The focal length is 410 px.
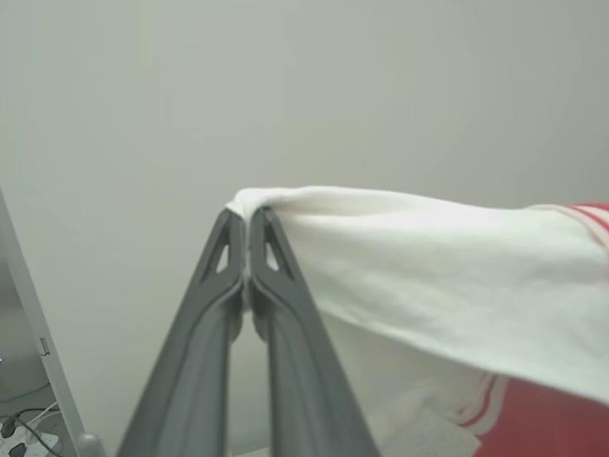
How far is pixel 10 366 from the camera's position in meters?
1.109

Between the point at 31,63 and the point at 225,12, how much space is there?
10.05 inches

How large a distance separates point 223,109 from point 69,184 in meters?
0.235

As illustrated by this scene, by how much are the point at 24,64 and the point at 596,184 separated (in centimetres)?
85.5

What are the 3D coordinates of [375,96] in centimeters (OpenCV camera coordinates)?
(9.6, -18.1, 56.5)

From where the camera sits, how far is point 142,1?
45.3 cm

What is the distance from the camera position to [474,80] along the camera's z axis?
1.943 feet

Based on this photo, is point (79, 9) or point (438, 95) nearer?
point (79, 9)

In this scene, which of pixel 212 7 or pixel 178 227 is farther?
pixel 178 227

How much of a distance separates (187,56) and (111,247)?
0.287m

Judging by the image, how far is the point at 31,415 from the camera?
94.5 centimetres

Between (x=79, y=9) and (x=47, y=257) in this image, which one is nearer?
(x=79, y=9)

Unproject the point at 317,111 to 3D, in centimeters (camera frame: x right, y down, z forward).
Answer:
(1.8, -16.0, 55.3)

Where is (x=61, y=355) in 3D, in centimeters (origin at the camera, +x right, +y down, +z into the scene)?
(-37.4, 20.0, 59.1)

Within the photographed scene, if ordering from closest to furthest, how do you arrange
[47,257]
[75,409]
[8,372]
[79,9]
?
[79,9] → [47,257] → [75,409] → [8,372]

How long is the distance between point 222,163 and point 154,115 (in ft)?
0.365

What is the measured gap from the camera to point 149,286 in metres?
0.585

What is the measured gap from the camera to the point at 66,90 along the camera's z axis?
46.4 cm

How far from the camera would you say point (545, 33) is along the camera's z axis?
1.946 ft

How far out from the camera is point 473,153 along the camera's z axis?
0.631 meters

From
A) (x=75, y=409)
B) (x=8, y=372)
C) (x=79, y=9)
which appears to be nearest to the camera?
(x=79, y=9)

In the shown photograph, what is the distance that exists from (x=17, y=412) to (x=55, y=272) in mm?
689

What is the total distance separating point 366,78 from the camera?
0.552 metres
